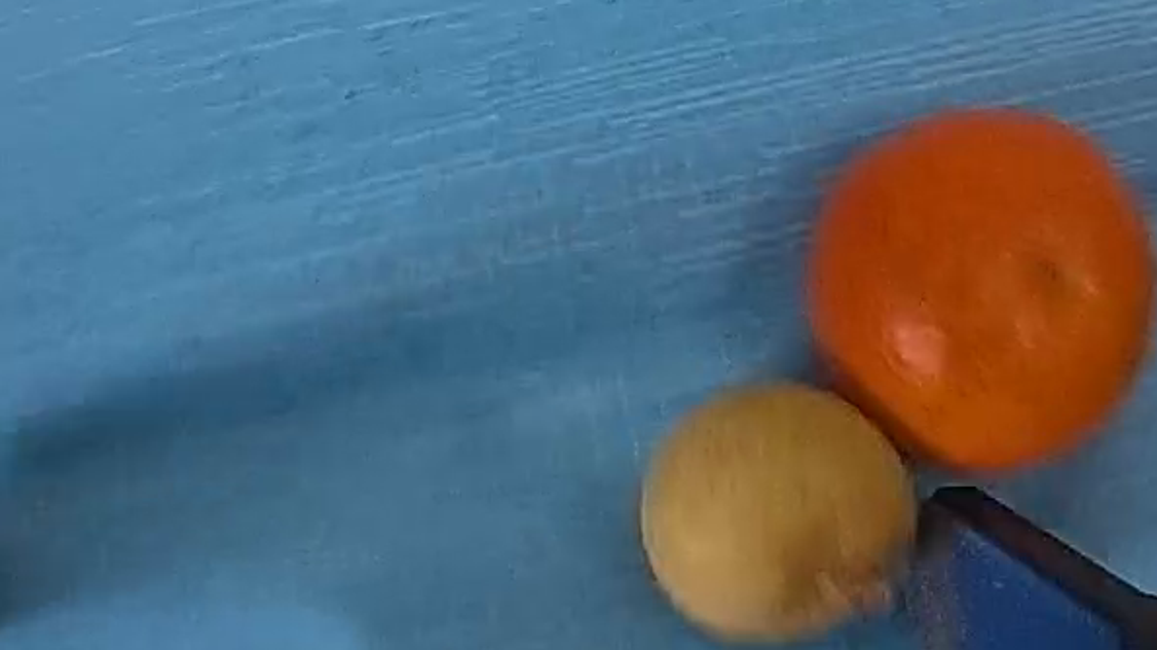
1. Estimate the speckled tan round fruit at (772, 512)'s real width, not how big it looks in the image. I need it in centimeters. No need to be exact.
3 centimetres
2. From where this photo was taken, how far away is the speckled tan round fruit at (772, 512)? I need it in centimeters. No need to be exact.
13 centimetres
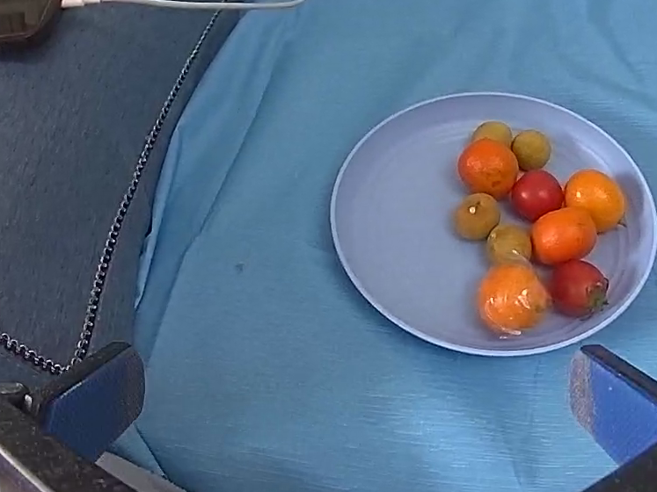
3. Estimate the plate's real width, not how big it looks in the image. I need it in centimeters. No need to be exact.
20 centimetres
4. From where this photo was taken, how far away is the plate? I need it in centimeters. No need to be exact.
42 centimetres
